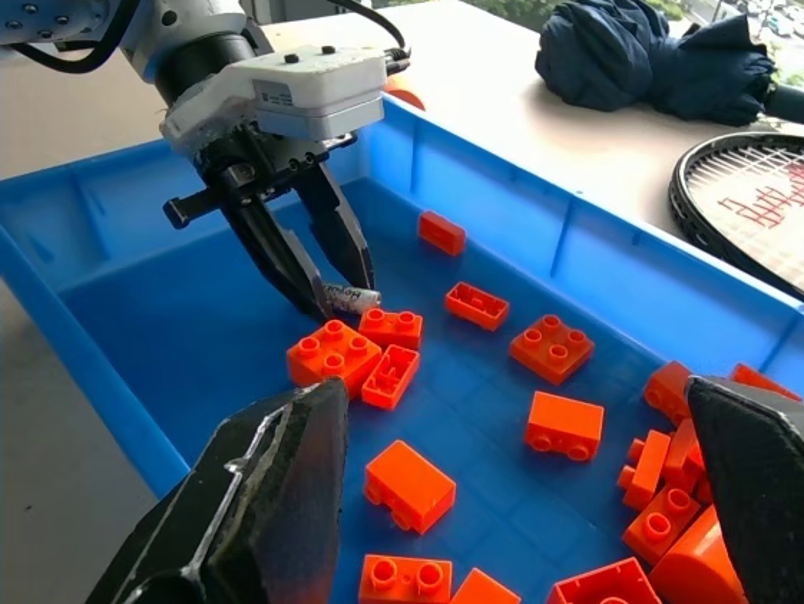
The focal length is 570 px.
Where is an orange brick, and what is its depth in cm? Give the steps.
Position in the image: (406, 484)
Edges: (376, 459), (440, 517)
Apparent size = √((440 − 376)² + (517 − 459)²) = 86 px
True size ≈ 3.2 cm
Distance = focal length × true size ÷ apparent size = 570 × 3.2 ÷ 86 = 21.2 cm
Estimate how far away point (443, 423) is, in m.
0.248
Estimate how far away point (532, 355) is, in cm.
27.1
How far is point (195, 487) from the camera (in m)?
0.064
